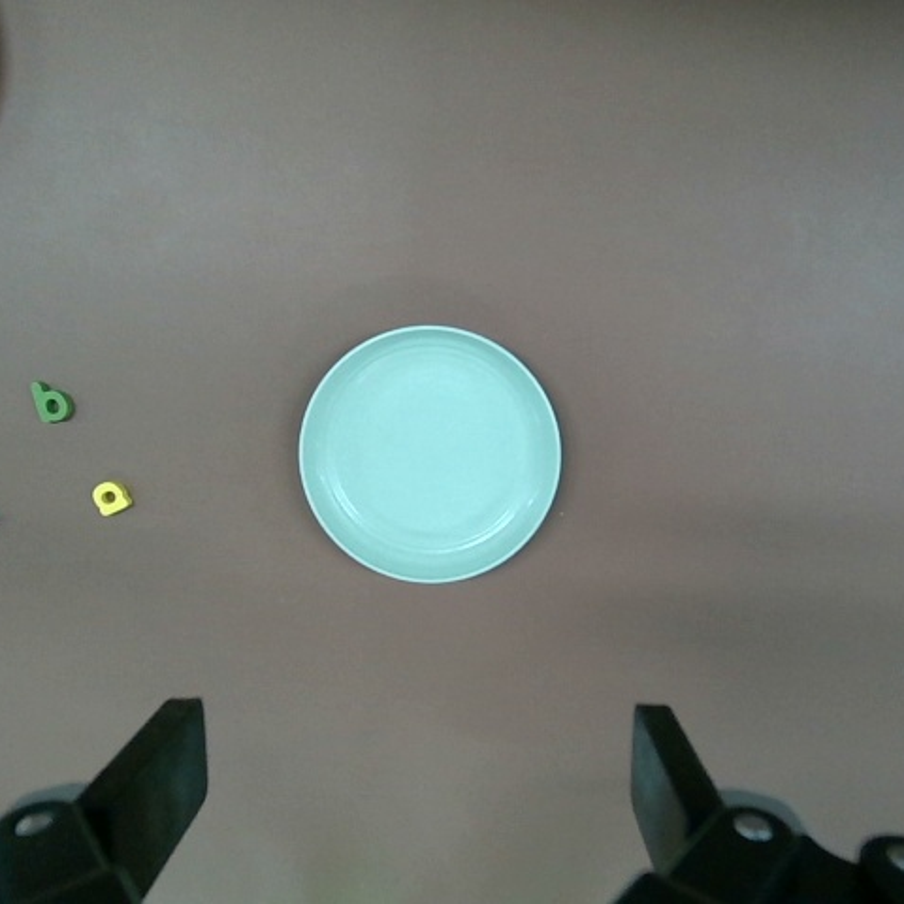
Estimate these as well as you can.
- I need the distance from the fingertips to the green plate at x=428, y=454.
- ~41.7cm.
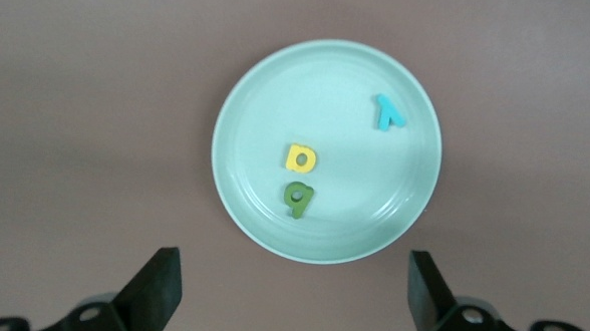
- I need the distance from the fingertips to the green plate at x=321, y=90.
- ~20.0cm.
